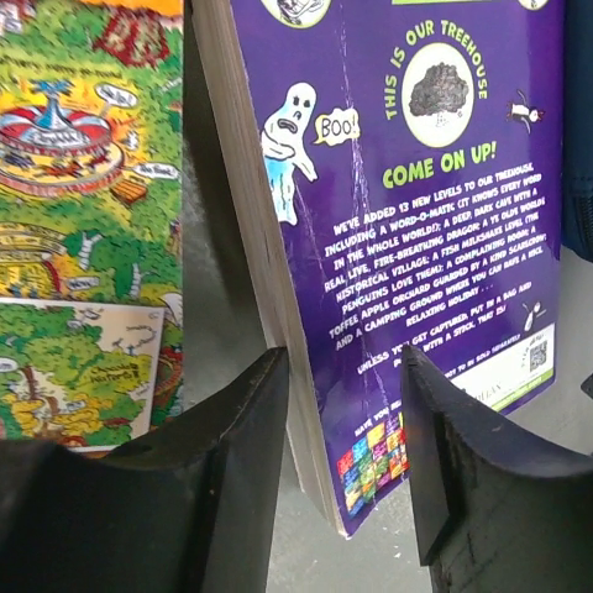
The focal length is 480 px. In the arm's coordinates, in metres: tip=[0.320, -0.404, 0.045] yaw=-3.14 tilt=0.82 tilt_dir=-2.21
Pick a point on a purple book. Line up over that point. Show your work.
Purple book: at (433, 185)
Spot straight below the gripper: (342, 359)
Gap right in the picture ≈ 0.033 m
Gap up in the picture ≈ 0.051 m
Picture right, in the arm's axes = (cos(yaw), sin(yaw)) = (cos(-3.14), sin(-3.14)) = (-1.000, -0.002)
Picture up, in the arm's axes = (-sin(yaw), cos(yaw)) = (0.002, -1.000)
Move = gap right · picture right + gap up · picture up = 0.033 · (-1.000, -0.002) + 0.051 · (0.002, -1.000) = (-0.033, -0.051) m
New position = tip + move = (0.320, -0.404) + (-0.033, -0.051) = (0.287, -0.455) m
Distance to move = √((-0.033)² + (-0.051)²) = 0.061 m
Lined up before moving (within 0.02 m)? 0.061 ≥ 0.02, so no
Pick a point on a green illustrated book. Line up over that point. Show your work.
Green illustrated book: at (48, 222)
Spot straight below the gripper: (342, 359)
Gap right in the picture ≈ -0.073 m
Gap up in the picture ≈ 0.045 m
Picture right, in the arm's axes = (cos(yaw), sin(yaw)) = (cos(-3.14), sin(-3.14)) = (-1.000, -0.002)
Picture up, in the arm's axes = (-sin(yaw), cos(yaw)) = (0.002, -1.000)
Move = gap right · picture right + gap up · picture up = -0.073 · (-1.000, -0.002) + 0.045 · (0.002, -1.000) = (0.073, -0.045) m
New position = tip + move = (0.320, -0.404) + (0.073, -0.045) = (0.393, -0.449) m
Distance to move = √(0.073² + (-0.045)²) = 0.086 m
Lined up before moving (within 0.02 m)? 0.086 ≥ 0.02, so no
